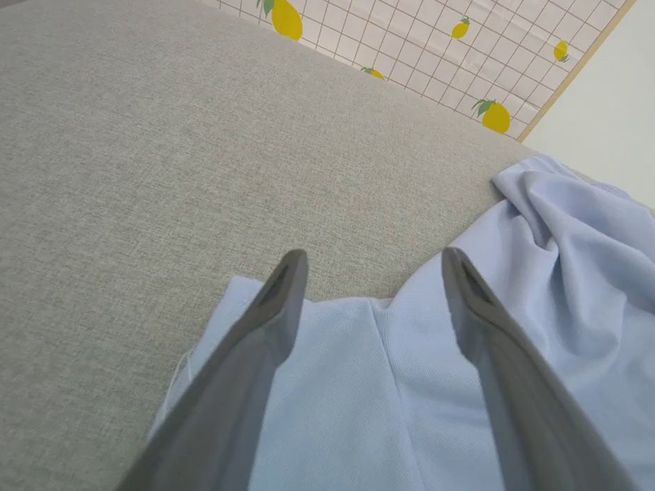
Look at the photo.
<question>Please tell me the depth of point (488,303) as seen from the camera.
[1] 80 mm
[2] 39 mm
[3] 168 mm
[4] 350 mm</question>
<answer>1</answer>
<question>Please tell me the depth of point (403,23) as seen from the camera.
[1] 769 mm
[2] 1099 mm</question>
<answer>1</answer>
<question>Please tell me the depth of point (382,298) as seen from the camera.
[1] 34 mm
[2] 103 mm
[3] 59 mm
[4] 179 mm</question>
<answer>4</answer>
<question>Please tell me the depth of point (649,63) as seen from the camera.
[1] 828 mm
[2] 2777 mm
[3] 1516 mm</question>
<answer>1</answer>
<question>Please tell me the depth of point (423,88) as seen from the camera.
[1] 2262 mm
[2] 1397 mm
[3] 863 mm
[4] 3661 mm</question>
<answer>3</answer>
